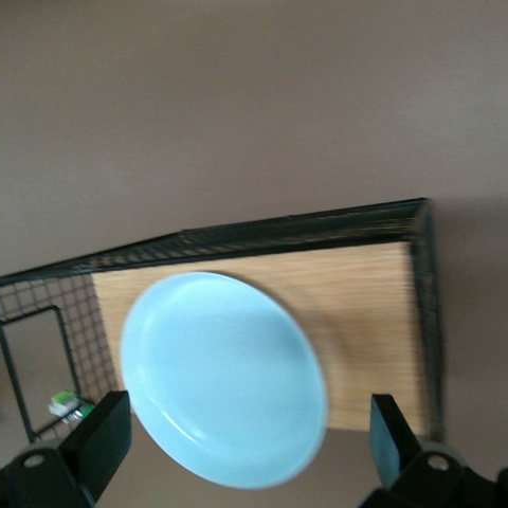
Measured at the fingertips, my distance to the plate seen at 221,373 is 156 mm.
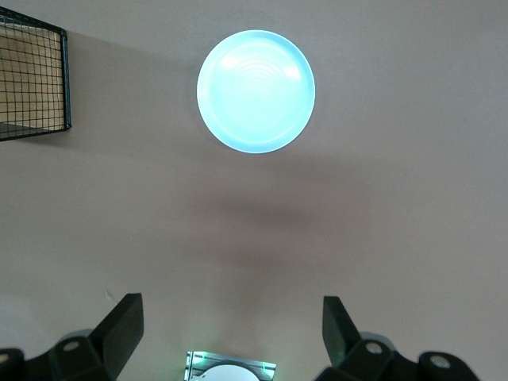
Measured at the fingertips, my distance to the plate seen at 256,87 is 399 mm.
